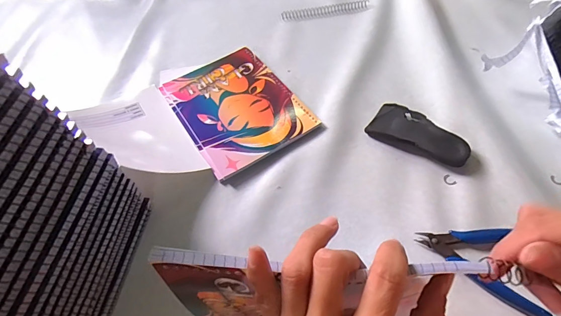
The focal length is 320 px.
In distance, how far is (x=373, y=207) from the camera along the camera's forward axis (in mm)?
357

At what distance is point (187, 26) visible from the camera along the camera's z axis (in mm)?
572

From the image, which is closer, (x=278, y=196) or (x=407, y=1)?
(x=278, y=196)

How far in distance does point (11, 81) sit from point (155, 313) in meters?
0.22

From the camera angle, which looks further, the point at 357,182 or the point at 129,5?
the point at 129,5

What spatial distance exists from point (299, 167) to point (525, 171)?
26.2 centimetres

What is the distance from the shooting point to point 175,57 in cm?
53.3

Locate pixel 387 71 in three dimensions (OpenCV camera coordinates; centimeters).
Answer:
(16.1, -13.0, 47.5)

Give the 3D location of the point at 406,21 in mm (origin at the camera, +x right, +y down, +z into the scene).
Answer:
(212, -229, 532)

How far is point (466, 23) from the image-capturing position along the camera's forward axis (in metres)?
0.53

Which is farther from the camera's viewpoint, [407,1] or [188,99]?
[407,1]

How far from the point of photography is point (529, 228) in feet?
0.59

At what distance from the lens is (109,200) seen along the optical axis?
0.29 m

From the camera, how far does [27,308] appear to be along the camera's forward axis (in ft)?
0.70

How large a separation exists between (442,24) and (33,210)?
1.934ft

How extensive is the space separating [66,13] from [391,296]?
0.65 m

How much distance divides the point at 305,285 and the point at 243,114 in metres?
0.30

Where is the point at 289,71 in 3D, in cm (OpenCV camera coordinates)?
(1.4, -13.4, 49.1)

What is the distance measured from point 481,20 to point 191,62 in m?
0.49

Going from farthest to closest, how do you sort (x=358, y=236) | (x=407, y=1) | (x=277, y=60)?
1. (x=407, y=1)
2. (x=277, y=60)
3. (x=358, y=236)

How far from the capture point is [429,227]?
0.34m

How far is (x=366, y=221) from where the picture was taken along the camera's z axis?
0.35m

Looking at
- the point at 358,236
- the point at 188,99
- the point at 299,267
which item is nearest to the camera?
the point at 299,267
